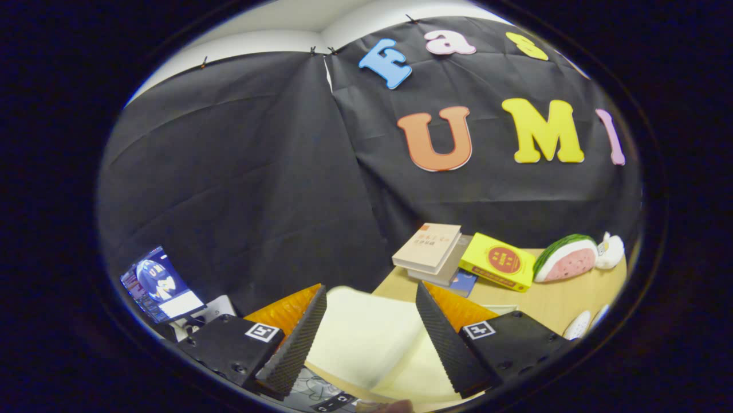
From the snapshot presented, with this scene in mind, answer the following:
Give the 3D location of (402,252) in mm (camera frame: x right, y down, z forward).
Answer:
(106, 164, 609)

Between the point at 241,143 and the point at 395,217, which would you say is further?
the point at 395,217

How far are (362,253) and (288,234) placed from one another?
0.403m

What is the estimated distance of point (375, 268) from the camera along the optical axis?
1008 mm

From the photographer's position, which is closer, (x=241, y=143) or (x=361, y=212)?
(x=241, y=143)

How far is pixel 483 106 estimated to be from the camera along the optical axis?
0.524 metres

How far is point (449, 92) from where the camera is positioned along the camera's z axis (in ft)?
1.899

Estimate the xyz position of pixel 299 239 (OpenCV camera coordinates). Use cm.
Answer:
(-32.0, 14.7, 76.9)

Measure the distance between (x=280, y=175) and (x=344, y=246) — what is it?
1.606ft

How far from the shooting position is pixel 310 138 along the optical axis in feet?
2.510

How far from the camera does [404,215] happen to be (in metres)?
0.957

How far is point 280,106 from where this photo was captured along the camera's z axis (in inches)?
25.33

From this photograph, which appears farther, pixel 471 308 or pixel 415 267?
pixel 415 267

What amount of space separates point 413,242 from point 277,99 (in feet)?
3.107

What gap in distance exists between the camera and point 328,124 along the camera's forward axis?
2.661 feet

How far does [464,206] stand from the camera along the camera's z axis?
0.738 meters

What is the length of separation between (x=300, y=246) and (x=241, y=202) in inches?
13.47
